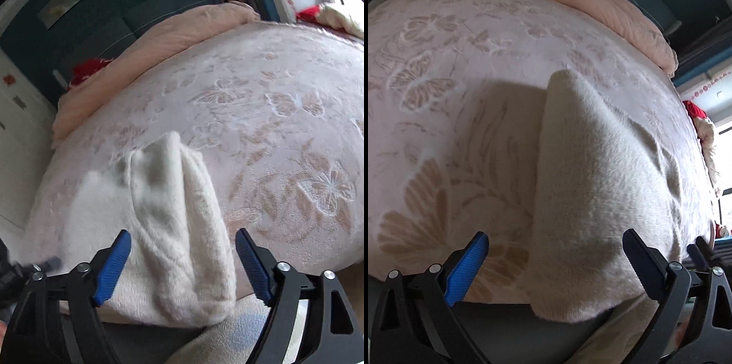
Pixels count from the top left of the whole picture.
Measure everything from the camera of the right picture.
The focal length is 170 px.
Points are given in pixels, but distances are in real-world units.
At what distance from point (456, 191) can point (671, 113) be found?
83.1 cm

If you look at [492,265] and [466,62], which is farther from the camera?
[466,62]

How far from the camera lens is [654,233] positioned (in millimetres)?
140

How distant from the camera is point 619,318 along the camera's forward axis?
0.577ft

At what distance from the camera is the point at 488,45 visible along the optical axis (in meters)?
0.196

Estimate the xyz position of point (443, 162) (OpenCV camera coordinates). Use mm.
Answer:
(-94, -17, 132)

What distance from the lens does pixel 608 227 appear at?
113 millimetres

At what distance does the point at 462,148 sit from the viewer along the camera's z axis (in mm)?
145

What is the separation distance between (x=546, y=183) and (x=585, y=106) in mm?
83

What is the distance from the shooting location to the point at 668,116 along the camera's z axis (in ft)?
1.724

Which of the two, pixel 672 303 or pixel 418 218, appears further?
pixel 418 218

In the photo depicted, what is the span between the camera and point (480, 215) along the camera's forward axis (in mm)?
138

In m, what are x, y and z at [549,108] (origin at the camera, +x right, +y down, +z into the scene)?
(-0.001, -0.076, 0.167)

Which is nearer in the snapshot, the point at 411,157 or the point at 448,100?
the point at 411,157

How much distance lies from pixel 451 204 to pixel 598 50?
52.4 cm

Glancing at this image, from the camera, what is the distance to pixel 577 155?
13.1 centimetres

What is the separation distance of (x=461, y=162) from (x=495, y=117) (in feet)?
0.207
